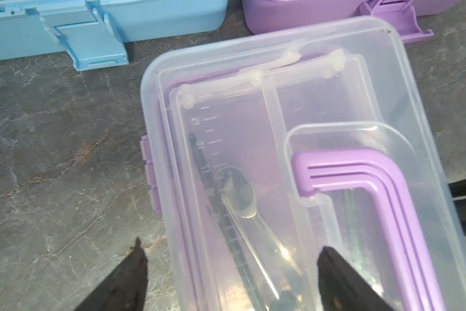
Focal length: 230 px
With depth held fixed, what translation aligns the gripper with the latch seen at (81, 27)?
113 mm to the left, 79 mm up.
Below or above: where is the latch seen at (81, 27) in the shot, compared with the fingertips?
Above.
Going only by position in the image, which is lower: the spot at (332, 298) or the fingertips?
The spot at (332, 298).
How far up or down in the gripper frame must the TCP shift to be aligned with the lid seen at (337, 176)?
21 mm up.
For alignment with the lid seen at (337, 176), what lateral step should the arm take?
54 mm to the right.
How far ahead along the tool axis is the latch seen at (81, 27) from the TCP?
129 mm.
